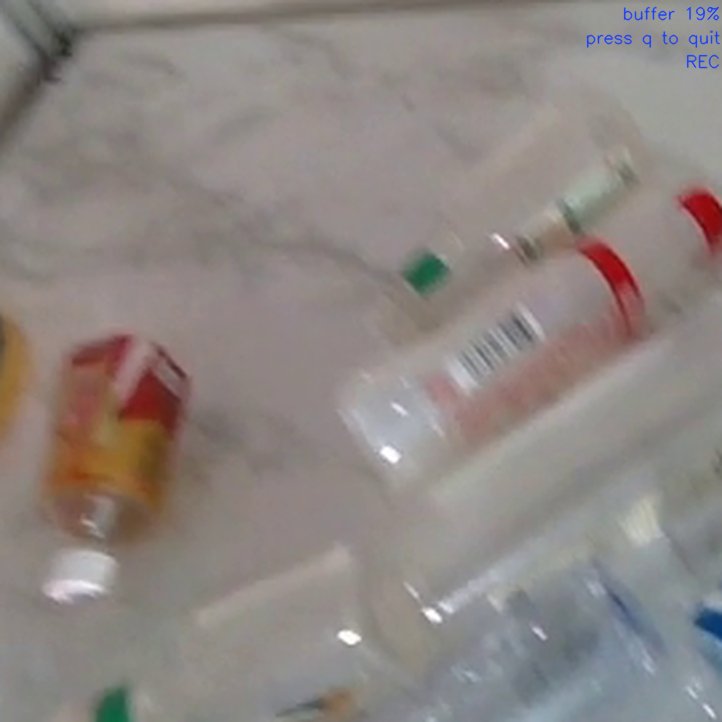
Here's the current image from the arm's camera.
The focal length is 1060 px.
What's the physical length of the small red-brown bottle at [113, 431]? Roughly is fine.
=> Probably 5 inches.
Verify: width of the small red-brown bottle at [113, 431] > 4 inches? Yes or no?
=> No
